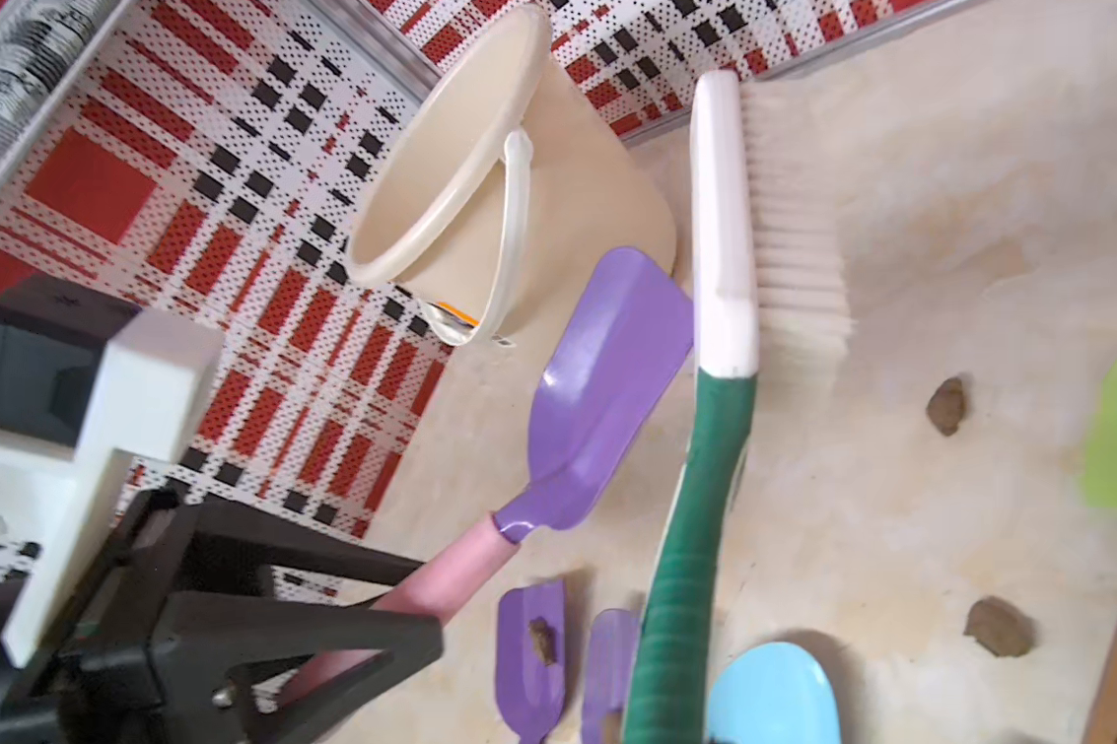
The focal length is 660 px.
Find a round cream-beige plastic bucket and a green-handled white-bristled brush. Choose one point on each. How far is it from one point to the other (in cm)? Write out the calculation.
Round cream-beige plastic bucket: pixel (511, 187), depth: about 39.0 cm
Green-handled white-bristled brush: pixel (767, 261), depth: about 12.8 cm
Offset across the image: about 14.6 cm
Depth offset = 39.0 - 12.8 = 26.2 cm
Straight-line distance = sqrt(offset across the image^2 + depth offset^2) = sqrt(14.6^2 + 26.2^2) = 30.0 cm
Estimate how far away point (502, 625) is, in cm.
44.9
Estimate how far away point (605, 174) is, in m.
0.460
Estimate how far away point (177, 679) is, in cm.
18.3
